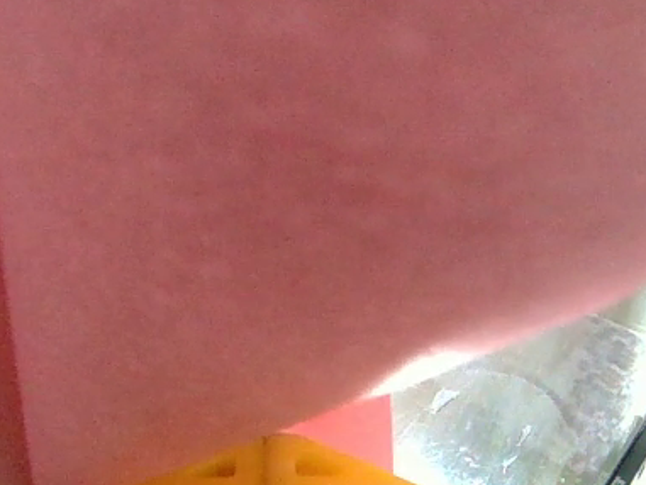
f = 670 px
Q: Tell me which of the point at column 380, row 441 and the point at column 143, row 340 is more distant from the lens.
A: The point at column 380, row 441
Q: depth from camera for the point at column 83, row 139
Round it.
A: 5 cm
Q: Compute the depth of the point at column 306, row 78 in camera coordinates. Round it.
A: 6 cm
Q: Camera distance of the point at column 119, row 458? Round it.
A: 7 cm
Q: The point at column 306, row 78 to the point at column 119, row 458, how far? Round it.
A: 4 cm
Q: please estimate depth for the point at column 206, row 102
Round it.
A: 6 cm
